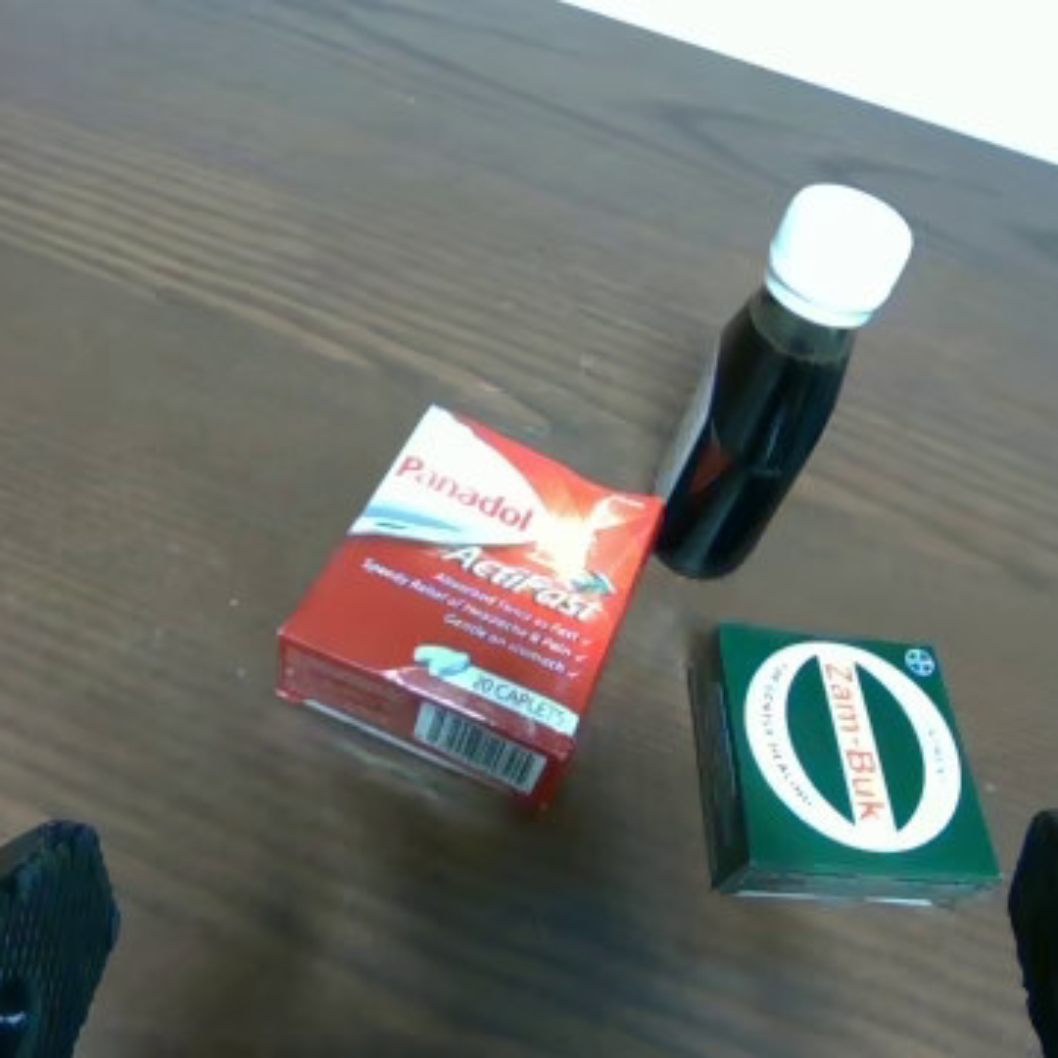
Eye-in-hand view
Q: I'm curious, is the red box at (451, 630) wider than 5 inches? Reply YES or NO.
A: NO
Q: In this photo, which way must the white cap at (841, 239) travel vertically to reach the red box at (451, 630): up or down?
A: down
Q: Looking at the picture, would you say the white cap at (841, 239) is left or right of the red box at (451, 630)?
A: right
Q: Which direction, right or left, gets the red box at (451, 630) over to the green Zam-Buk box at (841, 812)?
A: right
Q: Consider the red box at (451, 630). Is the dark bottle to its right or its left in the image?
A: right
Q: Would the dark bottle be too wide to fit between fingers spread 0.8 inches apart? Reply YES or NO.
A: YES
Q: Compared with the green Zam-Buk box at (841, 812), is the red box at (451, 630) down or up in the picture?
A: up
Q: Is the white cap at (841, 239) narrow enough to fit in the gripper, which opens to 0.5 inches? Reply YES or NO.
A: NO
